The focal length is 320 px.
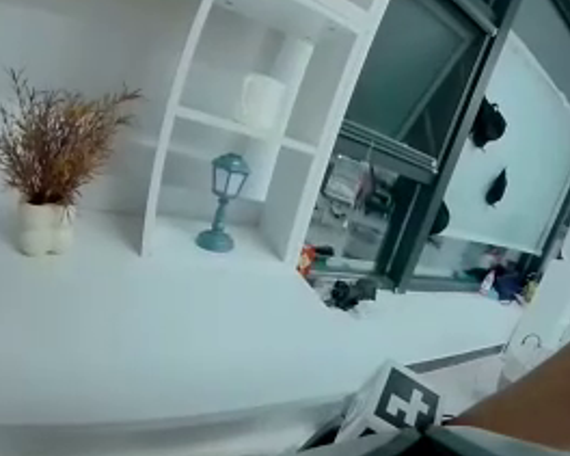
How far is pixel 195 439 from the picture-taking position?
382 millimetres

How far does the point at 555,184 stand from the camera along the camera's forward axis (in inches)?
82.51

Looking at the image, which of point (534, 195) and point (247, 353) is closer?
point (247, 353)

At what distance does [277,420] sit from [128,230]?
487mm

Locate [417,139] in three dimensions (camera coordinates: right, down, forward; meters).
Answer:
(0.636, -0.464, 1.531)

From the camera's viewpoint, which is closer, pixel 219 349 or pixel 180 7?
pixel 219 349

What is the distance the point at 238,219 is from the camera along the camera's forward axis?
88.1cm

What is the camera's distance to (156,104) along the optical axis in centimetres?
77.4

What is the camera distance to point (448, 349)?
166.1 cm

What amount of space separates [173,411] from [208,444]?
0.130 m

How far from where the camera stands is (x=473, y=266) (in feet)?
7.022

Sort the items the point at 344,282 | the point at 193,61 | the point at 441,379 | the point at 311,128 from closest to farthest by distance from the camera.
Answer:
1. the point at 311,128
2. the point at 193,61
3. the point at 344,282
4. the point at 441,379

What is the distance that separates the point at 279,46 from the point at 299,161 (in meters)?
0.341

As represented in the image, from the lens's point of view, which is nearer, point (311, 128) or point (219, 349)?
point (219, 349)

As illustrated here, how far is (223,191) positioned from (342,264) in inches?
47.06

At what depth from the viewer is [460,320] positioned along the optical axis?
168.5 cm

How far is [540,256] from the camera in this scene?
232.0 centimetres

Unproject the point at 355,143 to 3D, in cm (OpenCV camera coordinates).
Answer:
(27.9, -35.9, 135.3)

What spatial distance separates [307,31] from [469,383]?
195.0cm

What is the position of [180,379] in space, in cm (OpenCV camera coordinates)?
(-12.4, 16.1, 35.4)

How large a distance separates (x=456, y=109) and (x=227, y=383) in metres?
1.610

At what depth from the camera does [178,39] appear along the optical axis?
0.739 metres

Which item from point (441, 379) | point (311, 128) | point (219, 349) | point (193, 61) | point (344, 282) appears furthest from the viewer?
point (441, 379)
